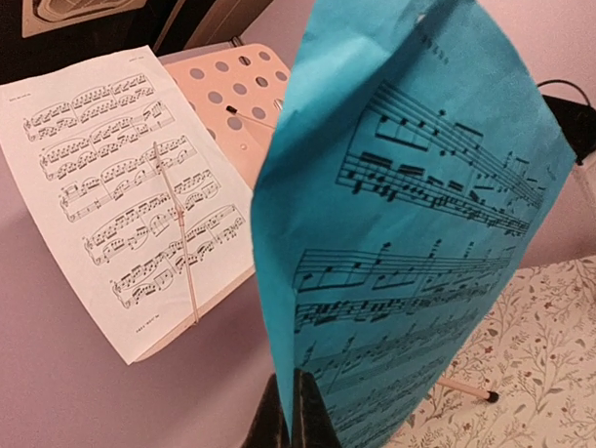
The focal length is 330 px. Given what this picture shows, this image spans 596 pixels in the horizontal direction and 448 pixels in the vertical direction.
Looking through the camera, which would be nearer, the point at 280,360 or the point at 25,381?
the point at 280,360

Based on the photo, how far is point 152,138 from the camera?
0.308 meters

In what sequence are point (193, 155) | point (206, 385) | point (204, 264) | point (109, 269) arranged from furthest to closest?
point (206, 385), point (193, 155), point (204, 264), point (109, 269)

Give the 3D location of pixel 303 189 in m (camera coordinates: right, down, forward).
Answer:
(0.001, -0.007, 0.070)

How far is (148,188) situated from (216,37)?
336.5 centimetres

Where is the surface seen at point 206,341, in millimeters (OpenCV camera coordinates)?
(-211, 271, 717)

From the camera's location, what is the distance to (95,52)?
242.2 centimetres

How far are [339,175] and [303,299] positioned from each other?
0.111ft

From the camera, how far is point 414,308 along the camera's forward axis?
0.406 ft

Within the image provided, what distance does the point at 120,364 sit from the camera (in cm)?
58.5

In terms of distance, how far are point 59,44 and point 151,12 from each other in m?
0.836

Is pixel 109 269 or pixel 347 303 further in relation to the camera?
pixel 109 269

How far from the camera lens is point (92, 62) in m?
0.277

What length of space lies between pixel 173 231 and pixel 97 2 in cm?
220.9

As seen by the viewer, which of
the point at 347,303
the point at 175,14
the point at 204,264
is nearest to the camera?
the point at 347,303

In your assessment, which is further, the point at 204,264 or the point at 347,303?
the point at 204,264

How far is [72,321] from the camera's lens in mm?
546

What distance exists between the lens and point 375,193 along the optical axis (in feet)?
0.274

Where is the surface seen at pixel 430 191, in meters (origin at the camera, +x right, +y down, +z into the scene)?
(0.040, -0.010, 0.096)

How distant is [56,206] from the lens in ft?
0.773

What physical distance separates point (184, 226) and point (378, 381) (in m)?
0.233

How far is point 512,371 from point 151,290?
0.599 m

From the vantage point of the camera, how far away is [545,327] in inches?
19.99
